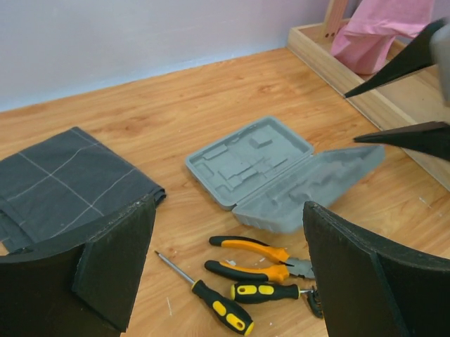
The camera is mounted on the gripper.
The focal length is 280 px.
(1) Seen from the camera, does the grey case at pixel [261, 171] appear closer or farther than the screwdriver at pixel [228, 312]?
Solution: Farther.
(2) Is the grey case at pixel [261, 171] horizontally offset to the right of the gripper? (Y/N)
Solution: Y.
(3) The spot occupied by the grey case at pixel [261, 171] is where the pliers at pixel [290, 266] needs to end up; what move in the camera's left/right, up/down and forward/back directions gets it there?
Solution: Left: 25mm; up: 122mm; forward: 101mm.
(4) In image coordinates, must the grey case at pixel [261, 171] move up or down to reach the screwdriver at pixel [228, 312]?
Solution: Down.
